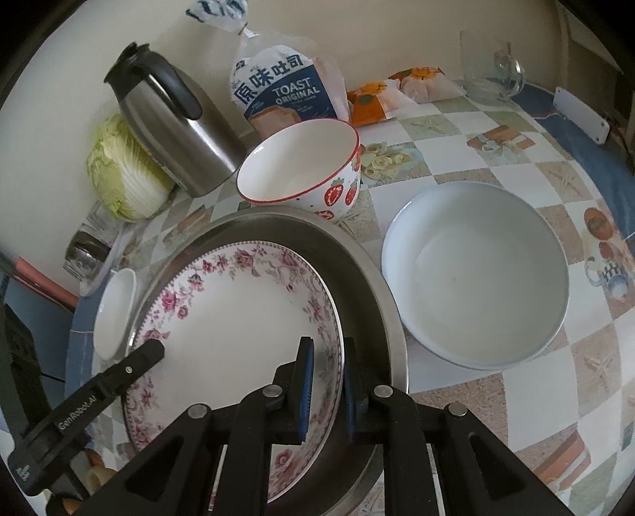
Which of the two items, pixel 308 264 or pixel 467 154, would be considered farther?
pixel 467 154

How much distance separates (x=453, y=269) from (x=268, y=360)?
13.7 centimetres

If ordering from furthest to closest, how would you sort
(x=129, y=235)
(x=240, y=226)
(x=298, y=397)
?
1. (x=129, y=235)
2. (x=240, y=226)
3. (x=298, y=397)

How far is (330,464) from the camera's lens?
88 mm

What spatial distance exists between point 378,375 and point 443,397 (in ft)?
0.22

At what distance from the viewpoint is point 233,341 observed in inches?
6.67

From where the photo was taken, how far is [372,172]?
0.23m

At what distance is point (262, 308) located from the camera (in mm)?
171

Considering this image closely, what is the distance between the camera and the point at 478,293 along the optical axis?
0.14 m

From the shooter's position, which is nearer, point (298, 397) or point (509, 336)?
point (298, 397)

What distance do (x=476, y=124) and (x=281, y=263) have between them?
0.981 feet

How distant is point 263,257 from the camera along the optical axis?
17.0cm

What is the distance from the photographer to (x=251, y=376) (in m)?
0.15

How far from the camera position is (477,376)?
0.419 ft

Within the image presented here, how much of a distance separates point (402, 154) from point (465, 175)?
7.4cm

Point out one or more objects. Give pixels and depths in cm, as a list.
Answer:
- strawberry bowl [301, 167]: 23.5 cm
- round white bowl [476, 273]: 14.0 cm

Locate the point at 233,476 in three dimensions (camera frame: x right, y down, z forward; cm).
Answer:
(-2.1, 4.7, 4.1)

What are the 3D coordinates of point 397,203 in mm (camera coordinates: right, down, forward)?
(68, -70, 206)
